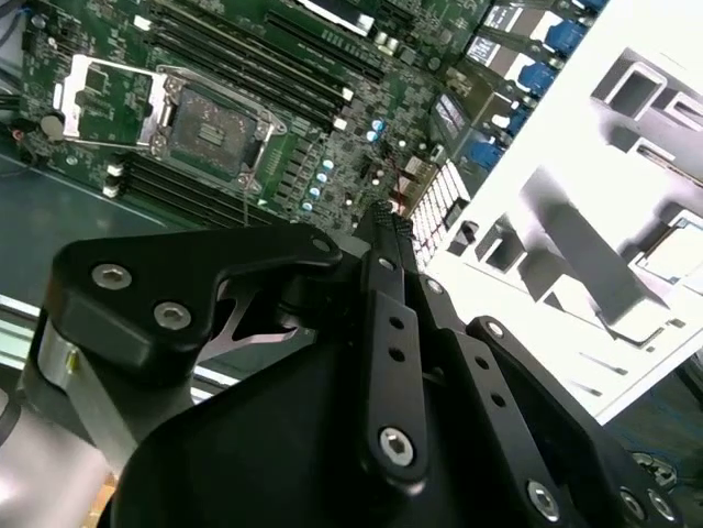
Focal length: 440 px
Depth reading at the spot at (198, 251)?
9.0 cm

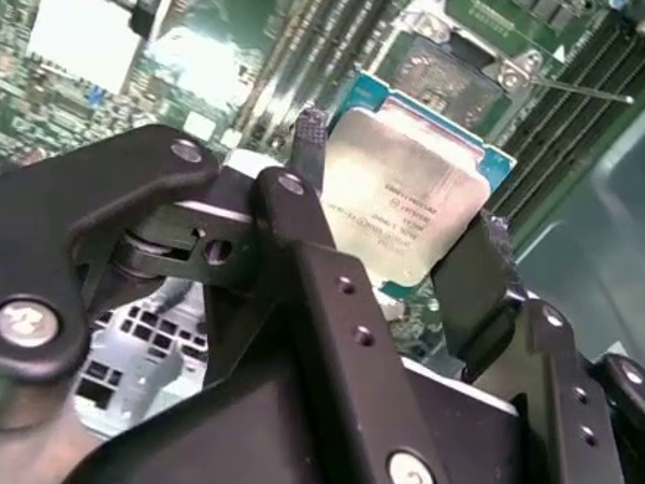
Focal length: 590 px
Depth reading at the spot at (625, 199)?
27.0 cm

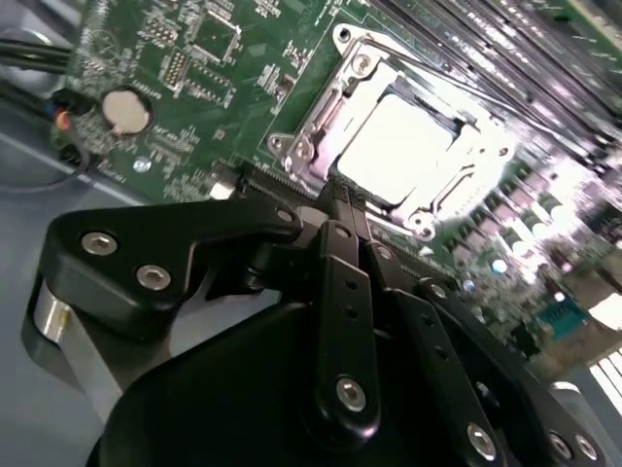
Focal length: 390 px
Depth reading at the spot at (100, 243)?
7.3 cm

